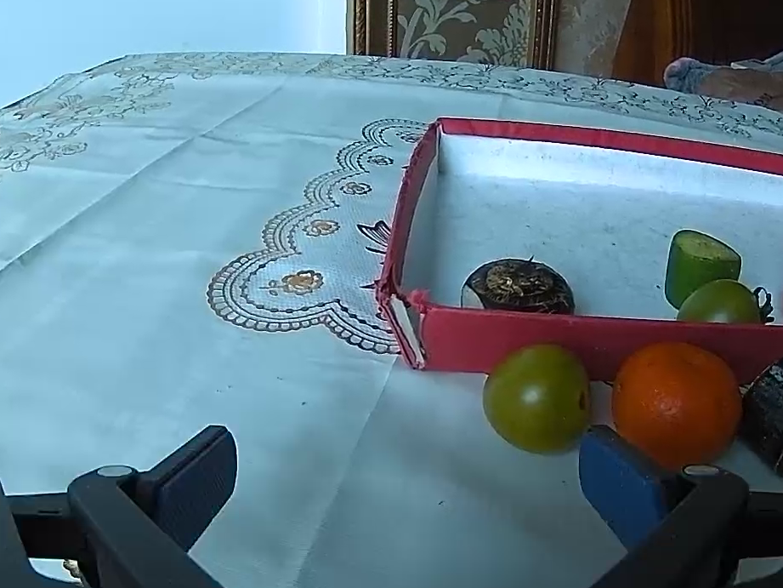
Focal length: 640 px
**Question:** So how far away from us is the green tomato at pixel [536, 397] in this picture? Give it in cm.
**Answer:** 18.4cm

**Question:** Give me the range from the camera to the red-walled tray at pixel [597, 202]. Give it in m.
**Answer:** 0.356m

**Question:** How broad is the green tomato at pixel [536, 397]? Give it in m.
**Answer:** 0.033m

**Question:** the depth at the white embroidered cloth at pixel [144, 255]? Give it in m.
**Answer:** 0.292m

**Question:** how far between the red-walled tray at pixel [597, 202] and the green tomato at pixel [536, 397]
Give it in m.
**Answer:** 0.204m

